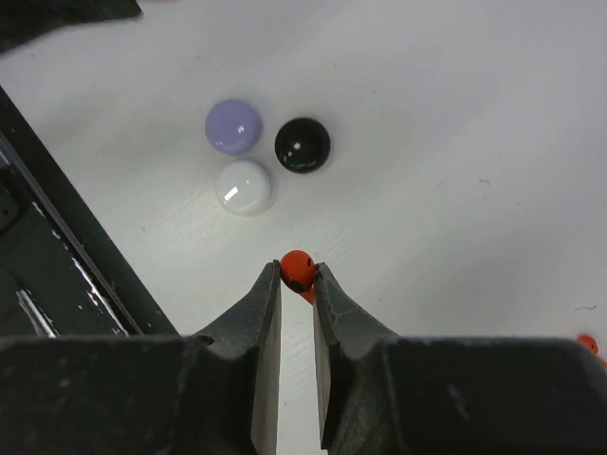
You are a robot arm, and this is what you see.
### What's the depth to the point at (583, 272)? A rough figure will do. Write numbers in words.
Thirty-one centimetres.

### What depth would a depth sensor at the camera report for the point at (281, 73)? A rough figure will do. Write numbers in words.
Thirty-four centimetres.

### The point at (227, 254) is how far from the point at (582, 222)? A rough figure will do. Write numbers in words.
Thirty-one centimetres.

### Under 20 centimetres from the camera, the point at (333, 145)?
Nope.

